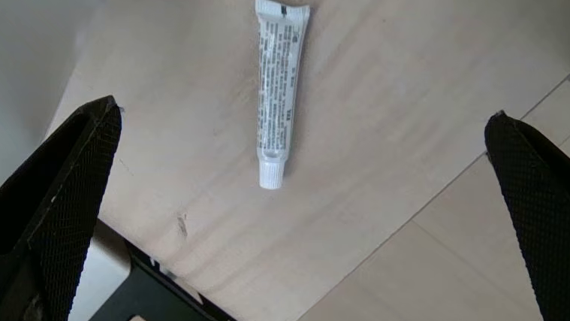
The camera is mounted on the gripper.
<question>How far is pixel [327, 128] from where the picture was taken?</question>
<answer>19.1 centimetres</answer>
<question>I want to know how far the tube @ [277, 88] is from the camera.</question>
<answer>18.1 centimetres</answer>
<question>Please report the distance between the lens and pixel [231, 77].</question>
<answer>18.7 centimetres</answer>
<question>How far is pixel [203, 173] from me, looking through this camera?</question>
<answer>20.3 centimetres</answer>
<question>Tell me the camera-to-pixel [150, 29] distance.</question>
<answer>18.2 centimetres</answer>
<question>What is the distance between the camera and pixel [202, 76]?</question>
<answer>18.7 centimetres</answer>
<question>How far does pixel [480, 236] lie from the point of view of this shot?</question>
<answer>106.6 centimetres</answer>
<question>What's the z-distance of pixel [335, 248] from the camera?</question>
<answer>21.0 centimetres</answer>
